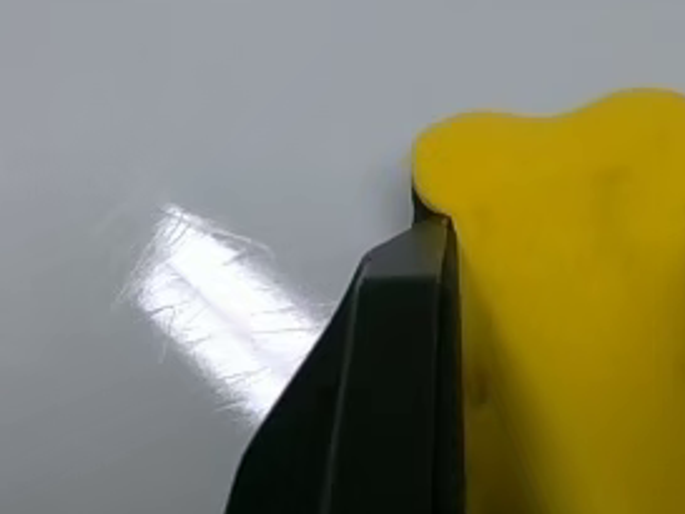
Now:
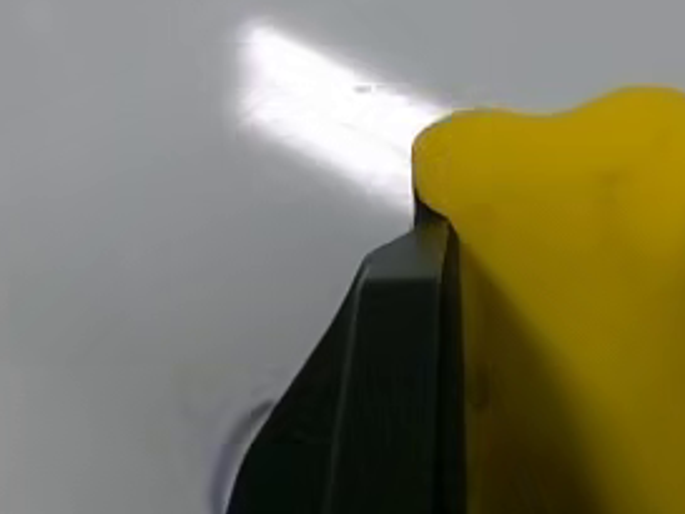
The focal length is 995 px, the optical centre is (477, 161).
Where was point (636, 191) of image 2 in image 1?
moved
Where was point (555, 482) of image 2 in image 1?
moved
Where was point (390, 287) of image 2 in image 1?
on the gripper
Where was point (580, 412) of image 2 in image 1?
moved
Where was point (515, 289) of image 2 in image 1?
moved
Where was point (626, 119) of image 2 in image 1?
moved
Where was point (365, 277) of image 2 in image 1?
on the gripper
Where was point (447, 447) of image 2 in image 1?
on the gripper
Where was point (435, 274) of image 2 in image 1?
on the gripper
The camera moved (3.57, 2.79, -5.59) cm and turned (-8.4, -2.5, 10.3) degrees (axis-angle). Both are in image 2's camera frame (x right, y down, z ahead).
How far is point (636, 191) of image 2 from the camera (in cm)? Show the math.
Match in image 1: it moved, so can't triangulate
Depth: about 9.8 cm
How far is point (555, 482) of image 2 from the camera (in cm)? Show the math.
Match in image 1: it moved, so can't triangulate
Depth: about 8.8 cm
